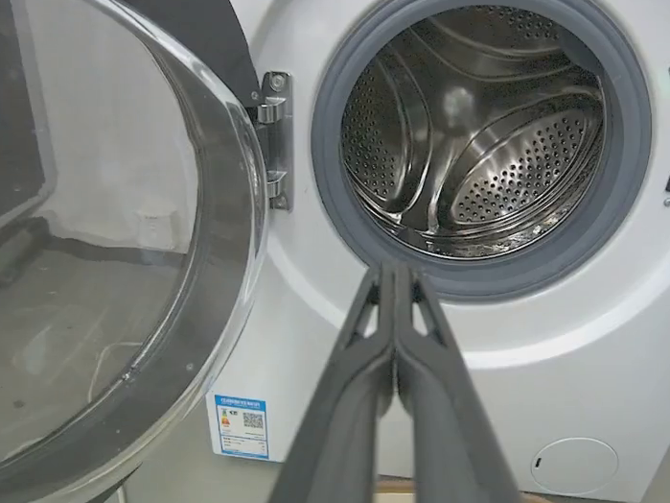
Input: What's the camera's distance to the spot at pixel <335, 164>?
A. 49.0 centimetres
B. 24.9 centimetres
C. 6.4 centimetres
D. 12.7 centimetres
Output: A.
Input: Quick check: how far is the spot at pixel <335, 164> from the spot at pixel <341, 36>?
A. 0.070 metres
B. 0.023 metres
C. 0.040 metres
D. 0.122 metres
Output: D.
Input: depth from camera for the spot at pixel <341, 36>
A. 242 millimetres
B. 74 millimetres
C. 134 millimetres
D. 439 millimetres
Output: D.
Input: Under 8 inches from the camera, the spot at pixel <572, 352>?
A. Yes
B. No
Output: B.
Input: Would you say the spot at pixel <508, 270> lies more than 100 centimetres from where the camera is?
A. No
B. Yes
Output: A.
